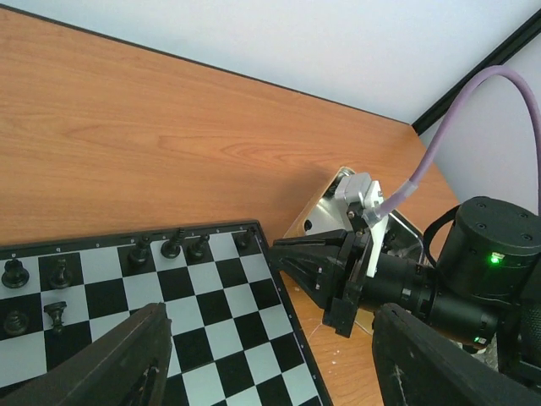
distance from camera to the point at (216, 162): 468 mm
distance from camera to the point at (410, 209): 647 mm
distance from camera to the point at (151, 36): 558 mm
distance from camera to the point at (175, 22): 546 mm
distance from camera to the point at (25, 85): 389 mm
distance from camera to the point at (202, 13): 544 mm
